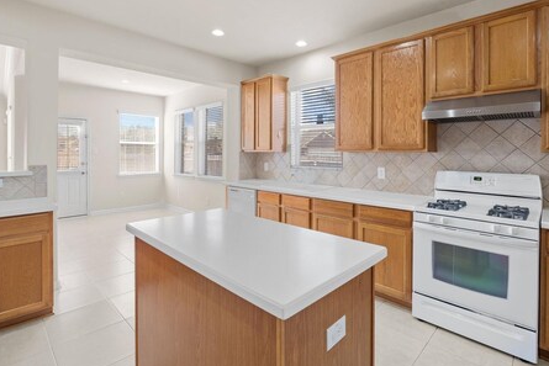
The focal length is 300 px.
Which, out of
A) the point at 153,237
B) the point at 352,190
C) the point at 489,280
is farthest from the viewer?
the point at 352,190

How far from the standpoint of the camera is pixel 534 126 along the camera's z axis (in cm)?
238

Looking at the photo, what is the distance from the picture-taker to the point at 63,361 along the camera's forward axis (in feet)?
7.01

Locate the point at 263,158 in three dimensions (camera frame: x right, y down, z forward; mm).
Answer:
(-170, -430, 4951)

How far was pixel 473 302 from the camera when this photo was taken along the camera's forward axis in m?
2.23

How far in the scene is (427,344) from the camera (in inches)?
88.6

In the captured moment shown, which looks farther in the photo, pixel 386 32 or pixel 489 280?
pixel 386 32

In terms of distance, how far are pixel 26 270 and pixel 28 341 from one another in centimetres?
53

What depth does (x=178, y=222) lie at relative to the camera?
6.01 feet

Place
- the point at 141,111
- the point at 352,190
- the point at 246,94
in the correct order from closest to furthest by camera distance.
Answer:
1. the point at 352,190
2. the point at 246,94
3. the point at 141,111

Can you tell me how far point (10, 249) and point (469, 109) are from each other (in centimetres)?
376

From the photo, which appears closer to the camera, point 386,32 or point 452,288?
point 452,288

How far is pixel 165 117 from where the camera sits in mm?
7482

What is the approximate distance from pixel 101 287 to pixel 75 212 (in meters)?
3.97

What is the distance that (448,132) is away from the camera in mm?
2846

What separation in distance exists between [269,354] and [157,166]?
23.7 feet

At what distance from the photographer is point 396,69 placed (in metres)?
2.87

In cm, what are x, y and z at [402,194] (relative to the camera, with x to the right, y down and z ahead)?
(139, 10, 323)

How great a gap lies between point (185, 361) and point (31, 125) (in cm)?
268

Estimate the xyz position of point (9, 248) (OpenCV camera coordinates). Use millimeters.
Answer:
(-2036, 487, 2445)

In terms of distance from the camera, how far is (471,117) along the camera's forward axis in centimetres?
251

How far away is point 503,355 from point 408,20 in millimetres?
3032

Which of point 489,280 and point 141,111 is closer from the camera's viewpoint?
point 489,280
